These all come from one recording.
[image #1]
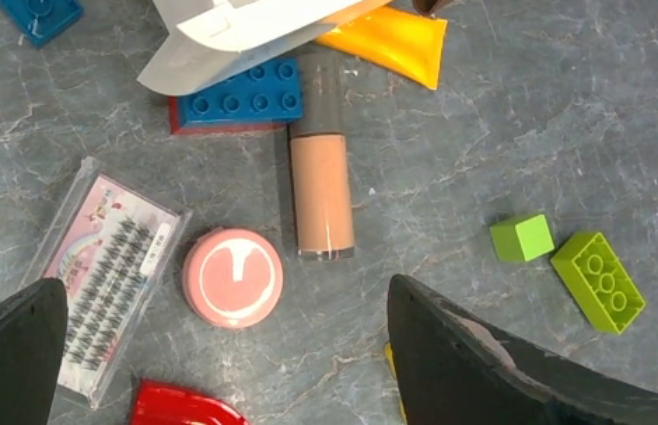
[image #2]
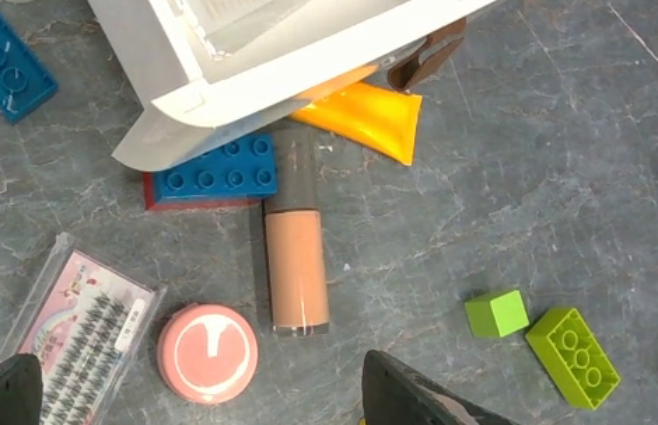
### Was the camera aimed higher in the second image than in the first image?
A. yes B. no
A.

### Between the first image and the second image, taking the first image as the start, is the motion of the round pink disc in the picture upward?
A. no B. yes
A.

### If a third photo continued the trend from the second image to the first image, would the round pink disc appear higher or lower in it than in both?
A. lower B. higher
B.

